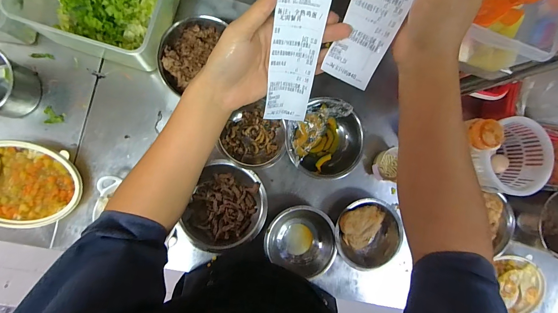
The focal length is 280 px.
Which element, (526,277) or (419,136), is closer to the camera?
(419,136)

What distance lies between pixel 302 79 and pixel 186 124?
145 mm

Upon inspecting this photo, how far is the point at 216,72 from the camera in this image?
0.947 feet

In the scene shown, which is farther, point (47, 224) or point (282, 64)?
point (47, 224)

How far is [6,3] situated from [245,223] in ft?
1.947

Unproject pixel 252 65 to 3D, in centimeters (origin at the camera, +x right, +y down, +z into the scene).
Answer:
(-2.9, -10.1, 31.3)

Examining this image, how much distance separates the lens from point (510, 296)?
0.721m

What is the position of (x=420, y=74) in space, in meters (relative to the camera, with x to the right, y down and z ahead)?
(0.133, -0.077, 0.266)

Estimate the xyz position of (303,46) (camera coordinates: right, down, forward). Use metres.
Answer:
(0.027, -0.121, 0.310)

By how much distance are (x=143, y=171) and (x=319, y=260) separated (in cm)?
45.9

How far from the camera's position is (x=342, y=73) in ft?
1.009

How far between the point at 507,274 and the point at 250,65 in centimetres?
85.3

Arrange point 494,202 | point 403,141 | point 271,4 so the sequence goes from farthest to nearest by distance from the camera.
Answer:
point 494,202 → point 403,141 → point 271,4

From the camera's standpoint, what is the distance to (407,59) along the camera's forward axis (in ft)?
0.884

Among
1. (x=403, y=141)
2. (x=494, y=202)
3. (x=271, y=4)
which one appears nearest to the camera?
(x=271, y=4)

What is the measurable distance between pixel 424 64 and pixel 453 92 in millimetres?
42

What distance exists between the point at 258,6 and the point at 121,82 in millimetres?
500

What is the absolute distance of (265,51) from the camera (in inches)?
12.55

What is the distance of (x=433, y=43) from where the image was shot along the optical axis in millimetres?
242

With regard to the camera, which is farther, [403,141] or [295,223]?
[295,223]

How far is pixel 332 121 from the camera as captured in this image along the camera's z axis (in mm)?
705

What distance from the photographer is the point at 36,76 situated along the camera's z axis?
61.4cm

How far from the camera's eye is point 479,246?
30.1cm
